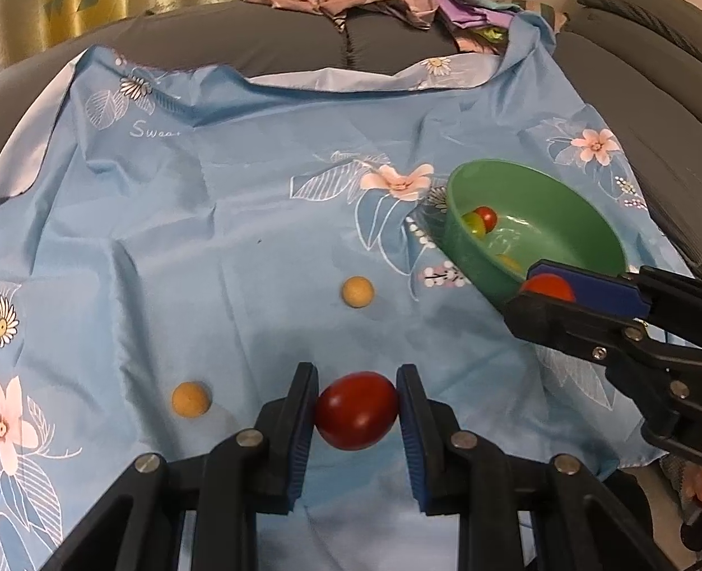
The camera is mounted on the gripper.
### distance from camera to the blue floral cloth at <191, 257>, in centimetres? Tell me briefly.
30.1 centimeters from the camera.

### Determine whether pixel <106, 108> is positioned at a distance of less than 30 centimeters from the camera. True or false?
False

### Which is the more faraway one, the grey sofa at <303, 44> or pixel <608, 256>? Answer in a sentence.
That's the grey sofa at <303, 44>.

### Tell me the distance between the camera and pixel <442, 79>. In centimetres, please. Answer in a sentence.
Pixel <442, 79> sits about 58.3 centimeters away.

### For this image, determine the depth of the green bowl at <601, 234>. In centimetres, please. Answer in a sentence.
I'd estimate 30.5 centimeters.

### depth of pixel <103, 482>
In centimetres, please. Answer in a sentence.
It's roughly 16.0 centimeters from the lens.

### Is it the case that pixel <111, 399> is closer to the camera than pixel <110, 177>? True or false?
True

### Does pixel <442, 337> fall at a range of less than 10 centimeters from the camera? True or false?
False

